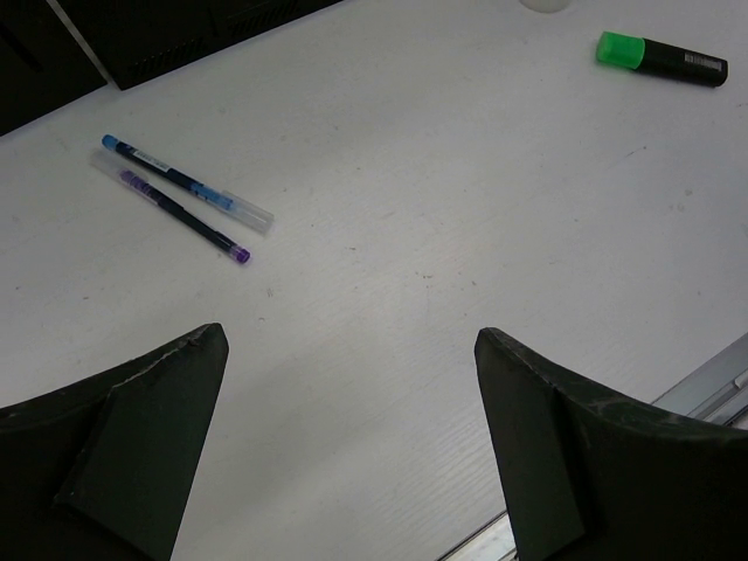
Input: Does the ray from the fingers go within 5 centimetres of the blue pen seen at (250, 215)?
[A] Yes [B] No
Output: [B]
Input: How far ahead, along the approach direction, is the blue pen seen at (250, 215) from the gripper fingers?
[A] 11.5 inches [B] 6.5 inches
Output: [B]
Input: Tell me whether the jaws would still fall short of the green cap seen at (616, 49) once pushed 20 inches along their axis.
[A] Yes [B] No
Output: [B]
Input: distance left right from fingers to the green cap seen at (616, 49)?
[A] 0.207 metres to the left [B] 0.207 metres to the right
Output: [B]
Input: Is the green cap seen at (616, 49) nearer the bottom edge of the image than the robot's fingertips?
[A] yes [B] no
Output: [B]
